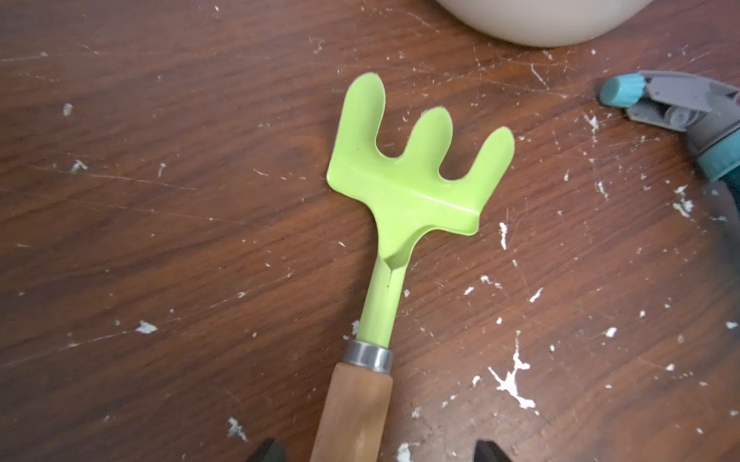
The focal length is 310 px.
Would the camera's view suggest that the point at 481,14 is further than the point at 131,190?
Yes

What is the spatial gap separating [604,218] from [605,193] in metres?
0.014

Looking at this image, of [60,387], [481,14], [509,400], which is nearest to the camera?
[60,387]

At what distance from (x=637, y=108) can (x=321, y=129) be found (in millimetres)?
181

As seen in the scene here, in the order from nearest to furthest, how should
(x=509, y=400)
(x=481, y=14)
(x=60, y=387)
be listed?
(x=60, y=387) → (x=509, y=400) → (x=481, y=14)

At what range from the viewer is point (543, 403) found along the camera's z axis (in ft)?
0.445

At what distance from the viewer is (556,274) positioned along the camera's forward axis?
154 mm

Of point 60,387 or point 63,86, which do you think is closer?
point 60,387

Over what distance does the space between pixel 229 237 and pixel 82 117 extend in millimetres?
75

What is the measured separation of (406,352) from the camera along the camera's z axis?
5.16 inches

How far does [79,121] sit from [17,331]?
8.0 centimetres

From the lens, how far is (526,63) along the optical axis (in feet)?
0.605

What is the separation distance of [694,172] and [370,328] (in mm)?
217

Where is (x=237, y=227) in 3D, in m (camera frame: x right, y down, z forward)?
(-0.056, -0.001, 0.134)

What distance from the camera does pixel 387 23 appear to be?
174mm

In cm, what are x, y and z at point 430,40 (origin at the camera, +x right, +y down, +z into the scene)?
(3.2, -9.3, 17.6)

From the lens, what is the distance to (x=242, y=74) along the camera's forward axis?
15.3 centimetres

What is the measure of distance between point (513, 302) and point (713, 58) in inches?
8.71

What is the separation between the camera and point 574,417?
0.449ft

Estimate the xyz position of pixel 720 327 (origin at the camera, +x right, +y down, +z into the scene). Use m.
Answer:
(0.194, 0.050, 0.164)

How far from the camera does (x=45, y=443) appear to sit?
10.3 centimetres

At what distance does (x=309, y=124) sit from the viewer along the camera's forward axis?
0.500 feet
